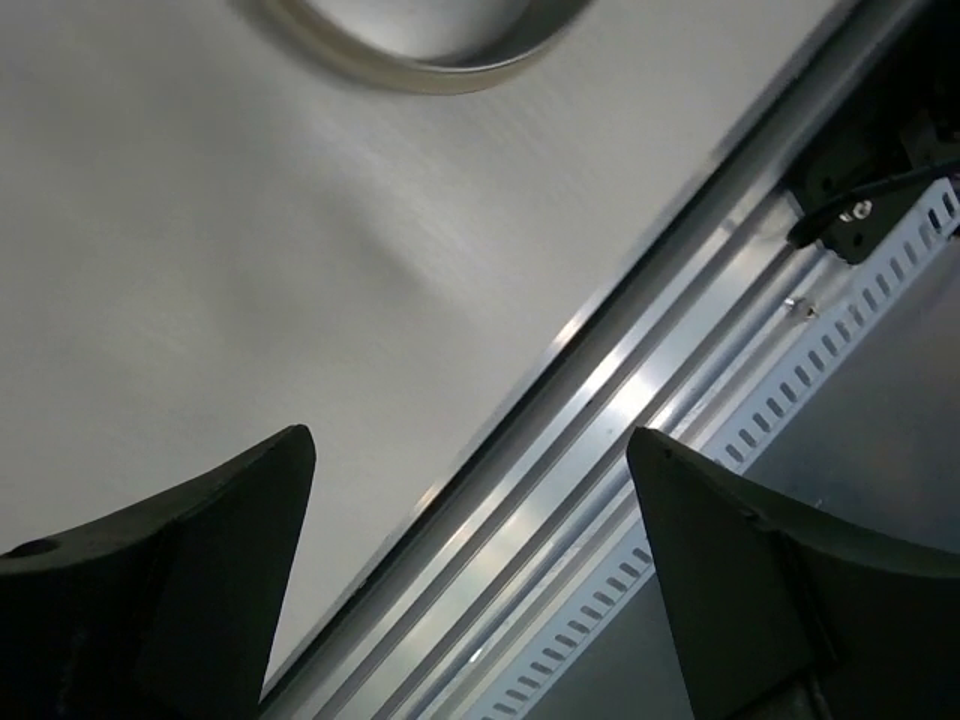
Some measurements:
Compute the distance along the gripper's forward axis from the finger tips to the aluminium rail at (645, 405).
9.1cm.
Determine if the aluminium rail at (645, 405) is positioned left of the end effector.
No.
